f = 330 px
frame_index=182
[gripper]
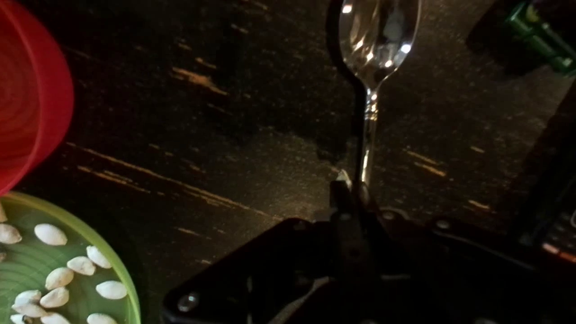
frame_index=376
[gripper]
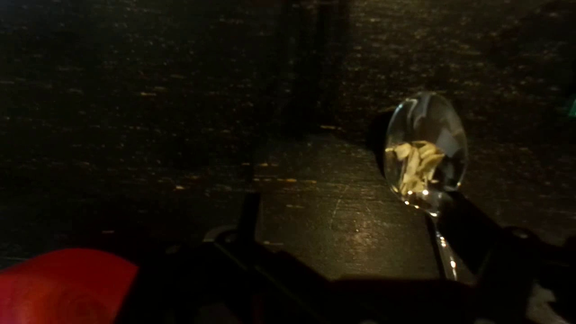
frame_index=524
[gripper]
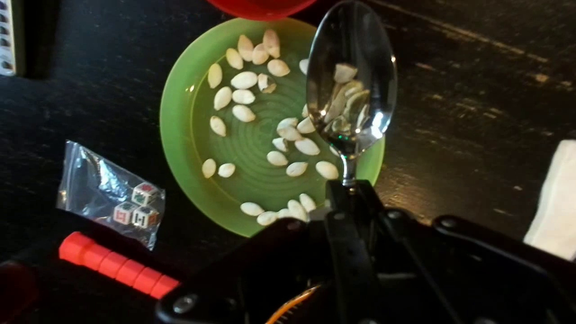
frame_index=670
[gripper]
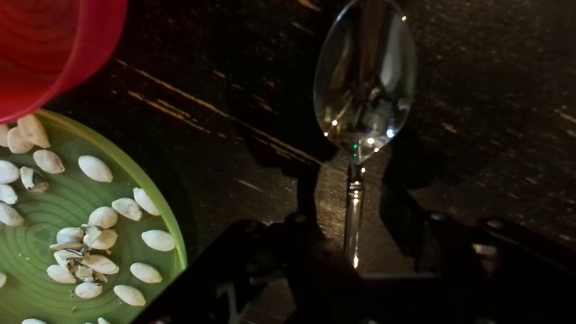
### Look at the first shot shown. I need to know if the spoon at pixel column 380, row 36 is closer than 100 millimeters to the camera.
no

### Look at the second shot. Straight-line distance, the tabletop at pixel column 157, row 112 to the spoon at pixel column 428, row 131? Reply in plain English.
About 140 millimeters apart.

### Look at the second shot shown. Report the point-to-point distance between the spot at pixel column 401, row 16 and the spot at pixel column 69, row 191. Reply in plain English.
Best guess: 202 millimeters.

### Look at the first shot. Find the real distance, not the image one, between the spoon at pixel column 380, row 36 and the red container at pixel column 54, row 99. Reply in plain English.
Estimated: 170 millimeters.

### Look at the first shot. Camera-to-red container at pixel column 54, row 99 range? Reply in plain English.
About 163 millimeters from the camera.

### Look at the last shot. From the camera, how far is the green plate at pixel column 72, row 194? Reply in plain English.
Roughly 188 millimeters.

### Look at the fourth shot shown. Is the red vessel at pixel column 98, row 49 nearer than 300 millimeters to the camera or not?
yes

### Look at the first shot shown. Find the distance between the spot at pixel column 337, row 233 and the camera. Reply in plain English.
Looks like 113 millimeters.

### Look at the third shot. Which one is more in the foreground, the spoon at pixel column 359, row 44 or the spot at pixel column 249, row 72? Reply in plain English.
It looks like the spoon at pixel column 359, row 44 is nearer.

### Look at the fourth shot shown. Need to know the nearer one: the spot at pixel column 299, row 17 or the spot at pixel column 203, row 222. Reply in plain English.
The spot at pixel column 299, row 17 is nearer the lens.

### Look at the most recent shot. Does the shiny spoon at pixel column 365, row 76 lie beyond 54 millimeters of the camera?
yes

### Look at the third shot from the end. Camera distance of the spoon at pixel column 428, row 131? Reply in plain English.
Approximately 165 millimeters.

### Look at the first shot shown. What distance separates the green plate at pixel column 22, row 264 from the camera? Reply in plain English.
Close to 213 millimeters.

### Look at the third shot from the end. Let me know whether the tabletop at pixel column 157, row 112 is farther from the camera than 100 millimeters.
yes

